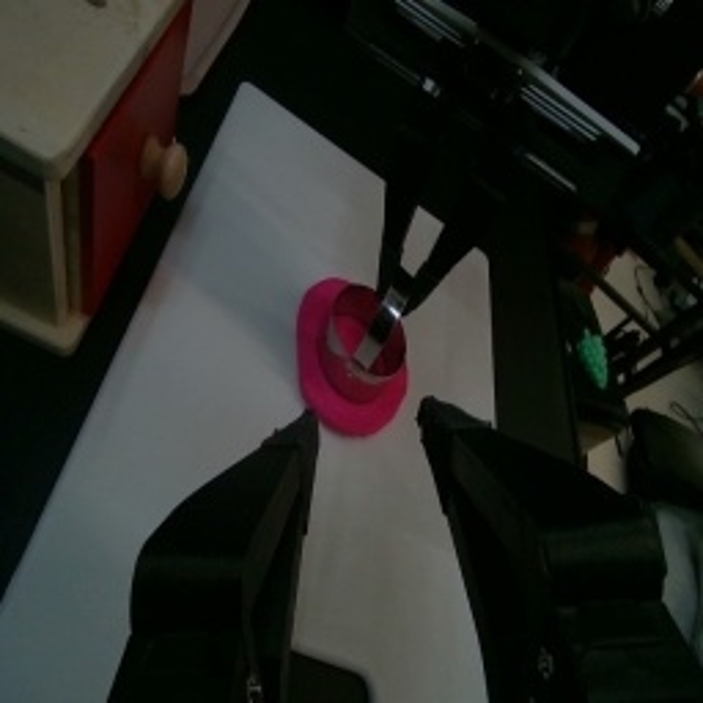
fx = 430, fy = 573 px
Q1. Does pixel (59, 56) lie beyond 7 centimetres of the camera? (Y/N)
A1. Y

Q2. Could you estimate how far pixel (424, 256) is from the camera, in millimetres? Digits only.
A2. 416

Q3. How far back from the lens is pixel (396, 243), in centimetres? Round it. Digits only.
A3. 24

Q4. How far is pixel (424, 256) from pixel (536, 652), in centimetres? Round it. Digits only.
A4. 36

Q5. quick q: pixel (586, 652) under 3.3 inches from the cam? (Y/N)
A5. Y

